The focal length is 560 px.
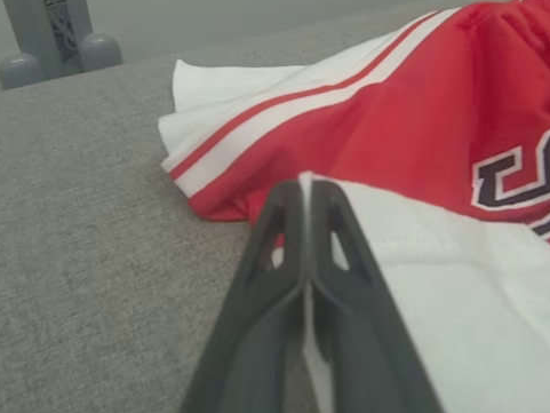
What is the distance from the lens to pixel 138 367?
6.40 inches

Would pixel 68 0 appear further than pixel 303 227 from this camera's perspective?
Yes

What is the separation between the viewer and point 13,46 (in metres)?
0.523

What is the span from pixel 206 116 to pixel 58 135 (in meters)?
0.090

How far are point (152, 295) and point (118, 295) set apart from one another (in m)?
0.011

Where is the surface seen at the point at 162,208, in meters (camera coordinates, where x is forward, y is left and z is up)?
(0.208, 0.040, 0.000)

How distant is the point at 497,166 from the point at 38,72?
1.573 ft

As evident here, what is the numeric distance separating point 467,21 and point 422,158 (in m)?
0.077

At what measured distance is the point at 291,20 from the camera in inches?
24.47

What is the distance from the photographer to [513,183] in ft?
0.611

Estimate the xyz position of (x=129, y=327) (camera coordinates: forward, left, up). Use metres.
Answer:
(0.172, 0.042, -0.035)

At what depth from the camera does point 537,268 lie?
6.51 inches

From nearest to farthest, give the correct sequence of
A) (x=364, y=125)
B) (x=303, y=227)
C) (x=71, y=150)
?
(x=303, y=227)
(x=364, y=125)
(x=71, y=150)

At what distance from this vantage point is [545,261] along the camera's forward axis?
0.168 meters

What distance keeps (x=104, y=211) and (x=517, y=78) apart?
0.506 feet

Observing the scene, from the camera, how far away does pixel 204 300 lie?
0.177 metres

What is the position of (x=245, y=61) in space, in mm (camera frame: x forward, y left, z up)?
(303, 16, 80)

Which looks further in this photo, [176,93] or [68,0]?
[68,0]

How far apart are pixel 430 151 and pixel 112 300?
0.108 metres

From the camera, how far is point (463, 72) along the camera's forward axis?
19.3cm

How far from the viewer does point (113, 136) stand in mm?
244

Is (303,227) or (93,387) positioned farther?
(93,387)

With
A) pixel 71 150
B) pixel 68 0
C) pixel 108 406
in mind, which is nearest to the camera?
pixel 108 406
